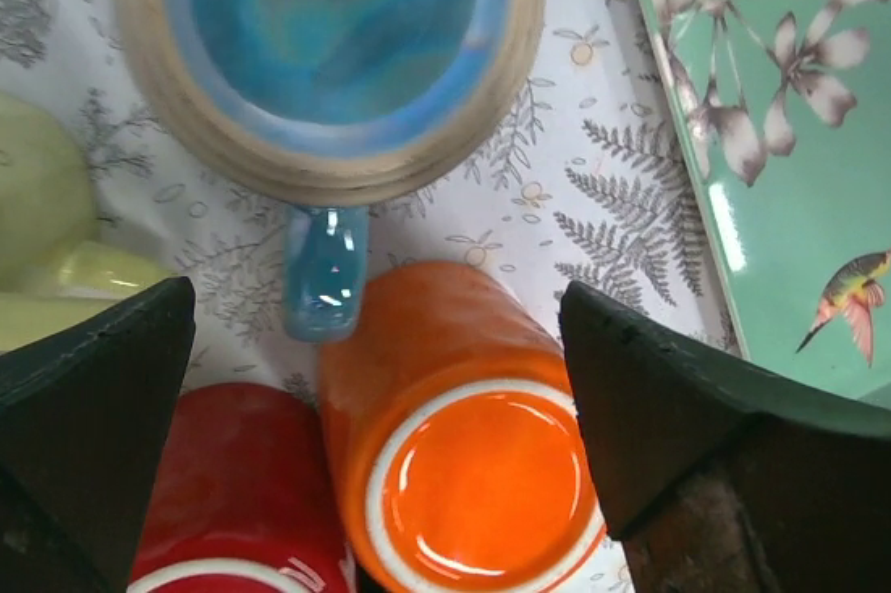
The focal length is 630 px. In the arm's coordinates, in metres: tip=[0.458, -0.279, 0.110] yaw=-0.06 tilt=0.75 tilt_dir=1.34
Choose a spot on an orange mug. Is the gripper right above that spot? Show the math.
Orange mug: pixel (455, 446)
Spot straight below the gripper: (372, 291)
Offset right in the picture ~ 0.025 m
Offset up in the picture ~ -0.047 m
Picture right, in the arm's axes = (cos(yaw), sin(yaw)) = (cos(-0.06), sin(-0.06)) = (0.998, -0.060)
Picture up, in the arm's axes = (-sin(yaw), cos(yaw)) = (0.060, 0.998)
Move = offset right * picture right + offset up * picture up = 0.025 * (0.998, -0.060) + (-0.047) * (0.060, 0.998) = (0.022, -0.048) m
New position = tip + move = (0.458, -0.279) + (0.022, -0.048) = (0.480, -0.327) m
Length of the move = sqrt(0.022**2 + (-0.048)**2) = 0.053 m
Lined up (within 0.02 m)? 0.053 >= 0.02, so no
